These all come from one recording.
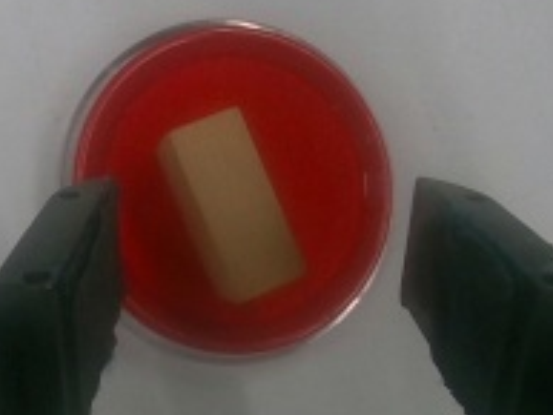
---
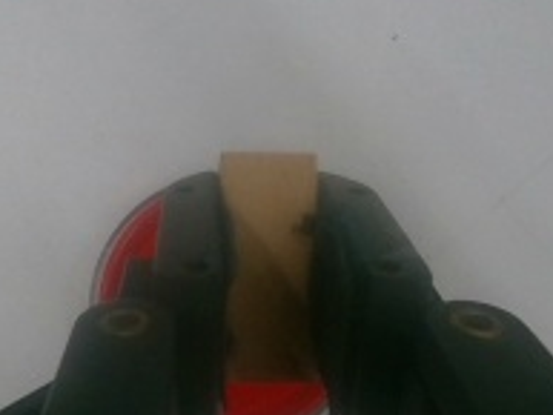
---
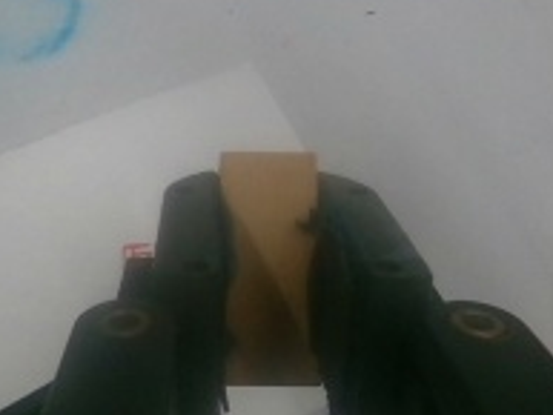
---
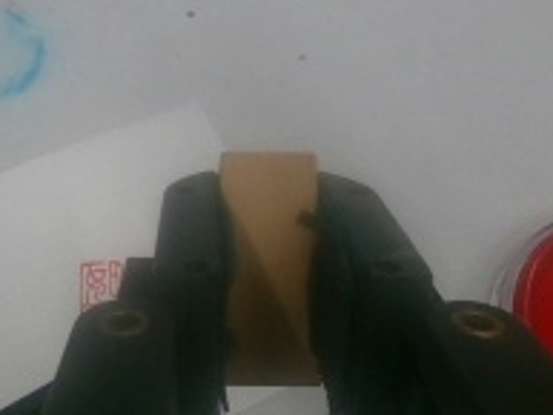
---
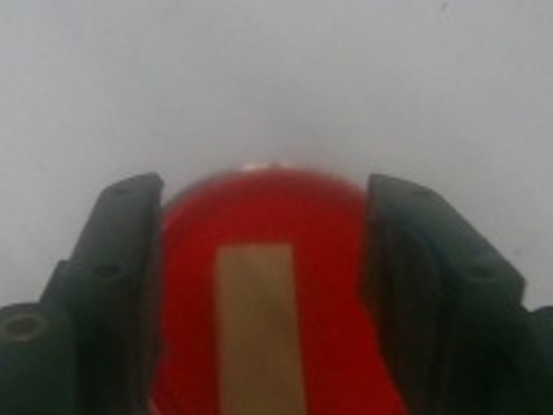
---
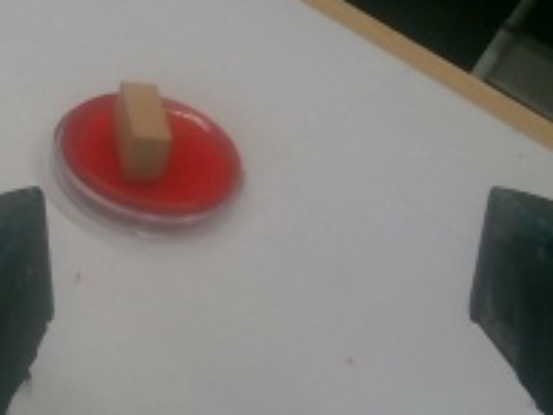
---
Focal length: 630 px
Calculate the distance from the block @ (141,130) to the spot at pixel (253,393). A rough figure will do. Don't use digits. Ten centimetres.
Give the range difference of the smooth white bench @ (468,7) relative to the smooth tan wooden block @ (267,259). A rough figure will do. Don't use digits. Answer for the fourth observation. Fifteen centimetres.
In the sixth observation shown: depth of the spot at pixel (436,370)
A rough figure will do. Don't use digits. Twenty-four centimetres.
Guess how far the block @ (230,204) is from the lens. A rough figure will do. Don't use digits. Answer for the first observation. Twelve centimetres.
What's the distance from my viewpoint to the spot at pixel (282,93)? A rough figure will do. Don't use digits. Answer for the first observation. Fifteen centimetres.
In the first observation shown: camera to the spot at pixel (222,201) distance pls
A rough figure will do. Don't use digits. Twelve centimetres.
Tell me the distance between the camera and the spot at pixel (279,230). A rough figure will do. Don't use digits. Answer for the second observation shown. Ten centimetres.
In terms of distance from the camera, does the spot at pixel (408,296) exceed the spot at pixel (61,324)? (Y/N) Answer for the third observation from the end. N.
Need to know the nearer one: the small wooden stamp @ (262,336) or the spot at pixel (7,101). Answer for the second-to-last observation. The small wooden stamp @ (262,336).
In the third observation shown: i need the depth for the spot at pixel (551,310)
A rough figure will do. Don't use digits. Eighteen centimetres.
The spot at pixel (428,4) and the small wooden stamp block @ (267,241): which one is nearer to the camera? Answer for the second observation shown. The small wooden stamp block @ (267,241).
